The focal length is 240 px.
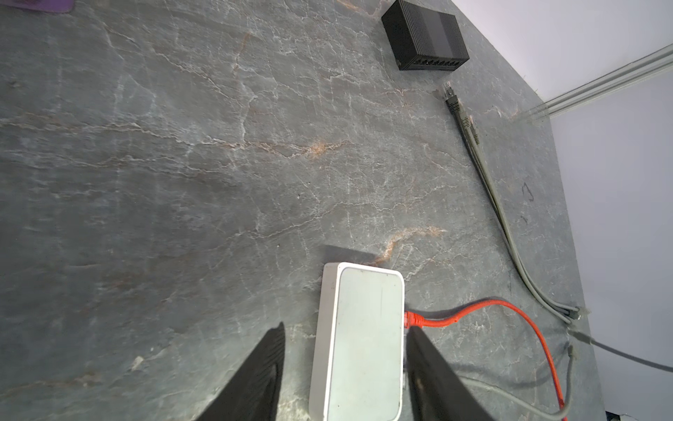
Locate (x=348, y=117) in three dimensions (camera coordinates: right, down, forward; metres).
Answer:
(0.008, -0.083, 0.236)

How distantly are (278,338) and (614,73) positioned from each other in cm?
93.5

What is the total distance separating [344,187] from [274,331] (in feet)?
0.482

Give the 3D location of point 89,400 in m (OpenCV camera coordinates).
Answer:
(-0.120, 0.086, 0.113)

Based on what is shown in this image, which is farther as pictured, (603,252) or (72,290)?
(603,252)

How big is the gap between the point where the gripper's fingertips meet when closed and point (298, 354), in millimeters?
94

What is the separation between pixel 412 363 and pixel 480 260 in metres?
0.286

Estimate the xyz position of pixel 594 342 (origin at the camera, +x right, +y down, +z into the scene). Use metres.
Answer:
(0.548, 0.274, 0.510)

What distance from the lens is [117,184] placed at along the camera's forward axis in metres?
0.132

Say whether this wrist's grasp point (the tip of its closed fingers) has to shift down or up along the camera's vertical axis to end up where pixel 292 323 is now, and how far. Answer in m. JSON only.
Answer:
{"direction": "down", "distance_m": 0.028}

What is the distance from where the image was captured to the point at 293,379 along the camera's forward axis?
0.539 ft

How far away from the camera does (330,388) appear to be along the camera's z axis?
0.510ft

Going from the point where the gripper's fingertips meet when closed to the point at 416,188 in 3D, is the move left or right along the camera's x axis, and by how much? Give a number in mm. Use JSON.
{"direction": "right", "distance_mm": 88}

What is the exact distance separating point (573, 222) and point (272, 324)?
0.753 meters

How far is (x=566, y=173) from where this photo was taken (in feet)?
2.031

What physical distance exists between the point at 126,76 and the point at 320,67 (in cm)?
14.9

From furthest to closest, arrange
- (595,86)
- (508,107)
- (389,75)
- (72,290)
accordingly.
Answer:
(595,86), (508,107), (389,75), (72,290)

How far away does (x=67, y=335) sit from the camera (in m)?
0.113

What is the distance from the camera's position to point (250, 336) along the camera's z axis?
0.154 metres

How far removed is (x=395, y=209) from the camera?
24.9cm

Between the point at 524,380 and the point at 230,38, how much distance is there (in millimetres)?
505

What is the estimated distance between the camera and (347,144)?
0.229 m

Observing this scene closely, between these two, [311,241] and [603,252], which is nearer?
[311,241]

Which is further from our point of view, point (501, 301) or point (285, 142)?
point (501, 301)

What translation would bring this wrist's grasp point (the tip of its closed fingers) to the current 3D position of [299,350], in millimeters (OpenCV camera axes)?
(-29, 45, 76)

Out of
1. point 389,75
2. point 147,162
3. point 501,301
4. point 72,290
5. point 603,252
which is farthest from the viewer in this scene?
point 603,252

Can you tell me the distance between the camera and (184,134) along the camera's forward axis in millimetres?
155
